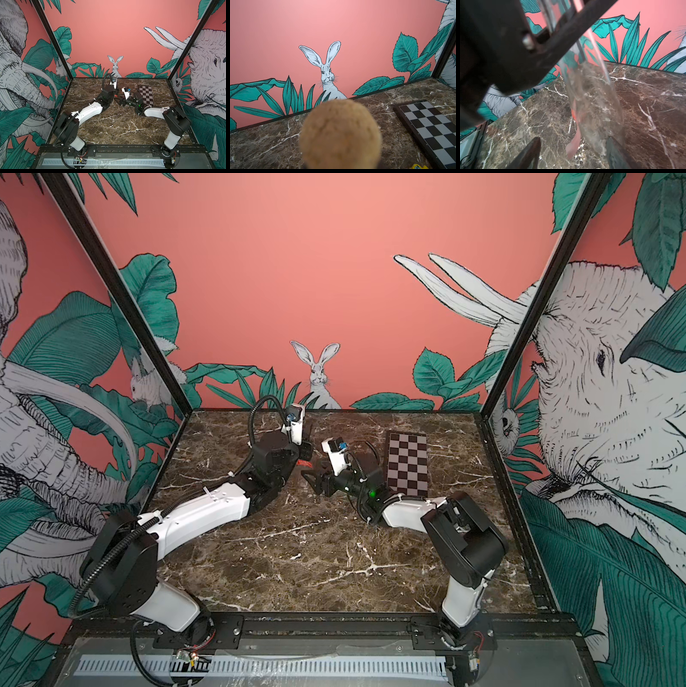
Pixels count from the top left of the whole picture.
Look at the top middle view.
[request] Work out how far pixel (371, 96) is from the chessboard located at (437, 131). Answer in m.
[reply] 0.263
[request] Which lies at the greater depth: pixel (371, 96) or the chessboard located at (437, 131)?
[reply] pixel (371, 96)
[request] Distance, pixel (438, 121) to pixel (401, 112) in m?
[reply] 0.111
